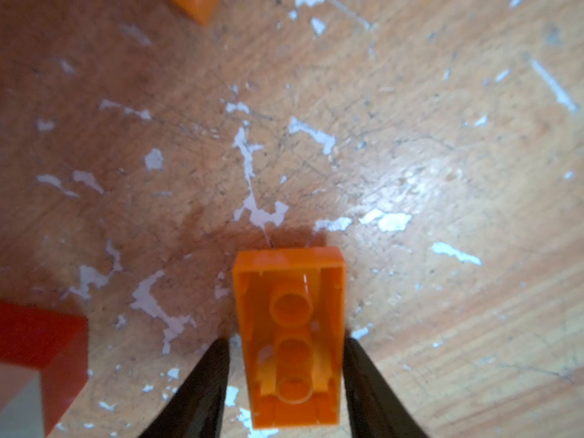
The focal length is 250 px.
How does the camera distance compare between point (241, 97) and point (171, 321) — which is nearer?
point (241, 97)

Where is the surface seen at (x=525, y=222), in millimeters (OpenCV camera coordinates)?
(75, 1, 82)

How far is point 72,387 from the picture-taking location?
0.281ft

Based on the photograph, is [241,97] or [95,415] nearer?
[241,97]

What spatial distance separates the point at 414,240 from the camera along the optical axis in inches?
3.23

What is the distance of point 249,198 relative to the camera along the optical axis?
73mm

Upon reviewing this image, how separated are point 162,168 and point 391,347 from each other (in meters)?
0.101

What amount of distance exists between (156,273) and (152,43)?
0.204 feet

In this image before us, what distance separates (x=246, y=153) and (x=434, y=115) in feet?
0.174

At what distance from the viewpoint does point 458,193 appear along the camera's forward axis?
77 mm

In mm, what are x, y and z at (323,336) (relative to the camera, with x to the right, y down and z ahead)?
(10, 36, 82)

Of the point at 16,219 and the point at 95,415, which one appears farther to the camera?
the point at 95,415

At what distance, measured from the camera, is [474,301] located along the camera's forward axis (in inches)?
3.64

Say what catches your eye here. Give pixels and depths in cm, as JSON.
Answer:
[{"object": "red brick", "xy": [15, 341], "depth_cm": 7.3}, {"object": "orange lego brick", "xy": [291, 333], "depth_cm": 7.7}]

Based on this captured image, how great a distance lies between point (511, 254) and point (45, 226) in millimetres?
150

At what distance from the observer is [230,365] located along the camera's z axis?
0.096 m

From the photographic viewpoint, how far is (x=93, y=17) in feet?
0.181

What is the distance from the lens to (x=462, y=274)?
88mm
